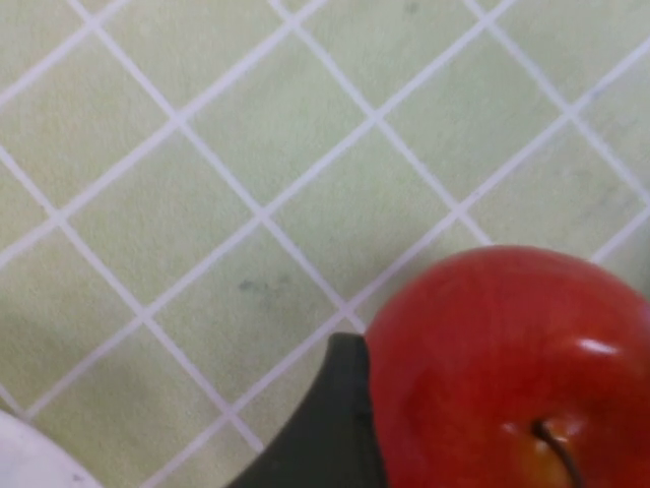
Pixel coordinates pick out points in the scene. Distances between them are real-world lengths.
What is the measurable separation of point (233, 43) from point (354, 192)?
2.57 inches

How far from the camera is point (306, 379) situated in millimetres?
195

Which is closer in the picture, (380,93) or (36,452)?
(36,452)

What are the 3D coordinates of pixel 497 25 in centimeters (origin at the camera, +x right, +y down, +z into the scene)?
(6.1, -7.8, 21.4)

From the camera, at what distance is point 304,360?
196mm

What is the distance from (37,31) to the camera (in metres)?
0.204

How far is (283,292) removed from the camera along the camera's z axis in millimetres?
199

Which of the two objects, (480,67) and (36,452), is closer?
(36,452)

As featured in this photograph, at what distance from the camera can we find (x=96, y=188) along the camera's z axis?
0.655ft

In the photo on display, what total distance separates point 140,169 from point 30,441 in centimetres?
9.0

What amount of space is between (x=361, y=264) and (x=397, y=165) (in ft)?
0.119

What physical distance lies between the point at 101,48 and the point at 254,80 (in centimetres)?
5.1

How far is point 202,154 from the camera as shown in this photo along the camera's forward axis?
0.202m

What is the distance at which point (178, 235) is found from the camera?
7.83 inches

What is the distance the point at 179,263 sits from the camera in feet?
0.650

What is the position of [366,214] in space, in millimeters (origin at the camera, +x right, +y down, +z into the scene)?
(15, -13, 203)

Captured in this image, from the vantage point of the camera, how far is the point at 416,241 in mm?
202

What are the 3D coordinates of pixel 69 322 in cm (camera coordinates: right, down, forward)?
(-7.9, 2.2, 19.5)

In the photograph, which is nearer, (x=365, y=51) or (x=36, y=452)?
(x=36, y=452)

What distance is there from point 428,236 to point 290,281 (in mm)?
48

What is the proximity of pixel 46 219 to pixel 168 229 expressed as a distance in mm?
39
